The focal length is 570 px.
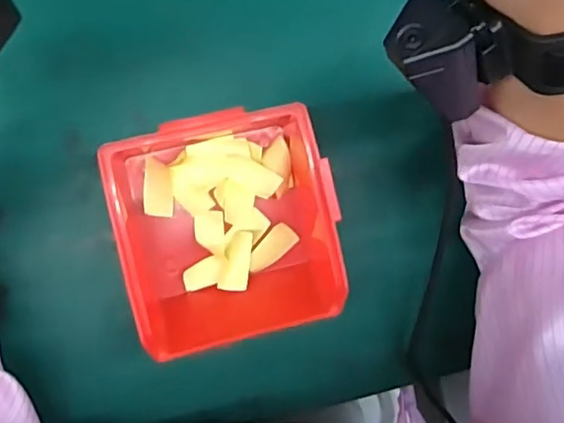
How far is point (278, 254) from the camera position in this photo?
394mm

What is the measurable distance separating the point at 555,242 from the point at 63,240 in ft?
1.009

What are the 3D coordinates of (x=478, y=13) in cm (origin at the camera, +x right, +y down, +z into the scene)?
(8.4, -8.4, 24.3)

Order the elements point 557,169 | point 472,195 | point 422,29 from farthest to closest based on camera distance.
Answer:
point 472,195 → point 557,169 → point 422,29

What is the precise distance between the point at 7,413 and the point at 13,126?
17.4 cm

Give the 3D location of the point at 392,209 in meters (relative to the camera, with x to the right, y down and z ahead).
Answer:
(0.079, -0.001, 0.408)

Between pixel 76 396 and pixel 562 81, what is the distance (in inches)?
13.25

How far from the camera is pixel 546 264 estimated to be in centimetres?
31.6

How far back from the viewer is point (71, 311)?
0.382 m

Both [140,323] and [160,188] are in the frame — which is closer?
[140,323]

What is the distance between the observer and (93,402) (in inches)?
14.82

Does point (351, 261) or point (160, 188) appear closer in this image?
point (160, 188)

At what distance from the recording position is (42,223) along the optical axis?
378 mm

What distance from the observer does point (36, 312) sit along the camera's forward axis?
1.231 feet

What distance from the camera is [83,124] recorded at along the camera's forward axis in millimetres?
380

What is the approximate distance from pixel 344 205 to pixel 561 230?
0.482 ft

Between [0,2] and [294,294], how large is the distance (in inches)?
9.72

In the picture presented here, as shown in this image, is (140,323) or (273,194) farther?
(273,194)

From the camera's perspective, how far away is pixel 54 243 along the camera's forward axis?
0.381m

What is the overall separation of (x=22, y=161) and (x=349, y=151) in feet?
0.724

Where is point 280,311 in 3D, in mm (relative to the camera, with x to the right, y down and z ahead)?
(-1, 68, 388)

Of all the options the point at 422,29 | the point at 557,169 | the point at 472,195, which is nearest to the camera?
the point at 422,29

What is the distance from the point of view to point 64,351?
37.8 centimetres
